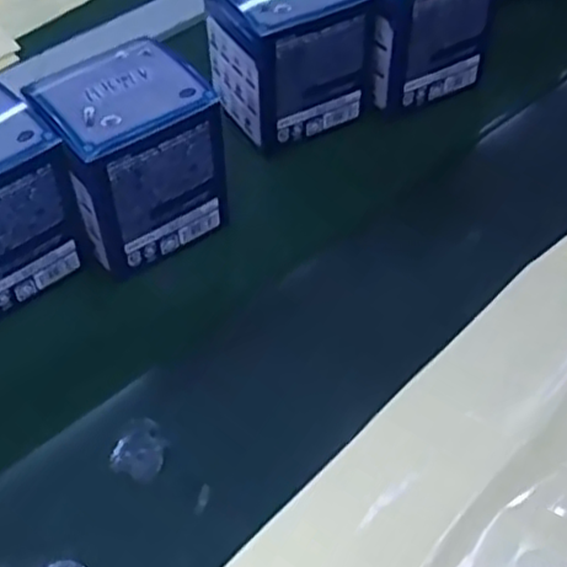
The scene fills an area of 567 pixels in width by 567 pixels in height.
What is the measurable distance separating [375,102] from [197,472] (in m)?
0.288

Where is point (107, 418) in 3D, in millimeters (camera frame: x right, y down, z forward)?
(-87, 67, 377)

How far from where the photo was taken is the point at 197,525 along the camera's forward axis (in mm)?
334

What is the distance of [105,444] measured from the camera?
363mm

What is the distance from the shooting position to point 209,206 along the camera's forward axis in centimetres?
44.2

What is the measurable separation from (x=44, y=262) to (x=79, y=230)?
26 mm

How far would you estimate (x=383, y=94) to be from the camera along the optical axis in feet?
1.704

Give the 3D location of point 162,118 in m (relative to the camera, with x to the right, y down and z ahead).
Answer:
(-0.060, -0.082, 0.381)

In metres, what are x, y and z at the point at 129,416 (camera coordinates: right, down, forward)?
(-0.076, 0.065, 0.375)

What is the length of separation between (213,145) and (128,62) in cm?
6.5

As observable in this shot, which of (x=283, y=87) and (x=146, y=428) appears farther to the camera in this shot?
(x=283, y=87)

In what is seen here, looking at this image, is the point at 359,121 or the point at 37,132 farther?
the point at 359,121

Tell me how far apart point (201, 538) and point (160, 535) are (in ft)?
0.059

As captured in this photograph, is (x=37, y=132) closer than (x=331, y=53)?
Yes

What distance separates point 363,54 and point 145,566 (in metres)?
0.328

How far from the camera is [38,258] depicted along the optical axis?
1.352 feet

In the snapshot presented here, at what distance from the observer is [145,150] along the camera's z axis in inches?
15.16

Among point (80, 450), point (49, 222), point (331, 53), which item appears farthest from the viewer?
point (331, 53)

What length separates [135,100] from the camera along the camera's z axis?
38.8 centimetres

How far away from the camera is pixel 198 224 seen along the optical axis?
1.463 feet

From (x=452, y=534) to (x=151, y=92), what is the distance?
10.03 inches

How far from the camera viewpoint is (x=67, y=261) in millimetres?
429

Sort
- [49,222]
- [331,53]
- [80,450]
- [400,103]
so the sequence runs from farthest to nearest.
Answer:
[400,103], [331,53], [49,222], [80,450]
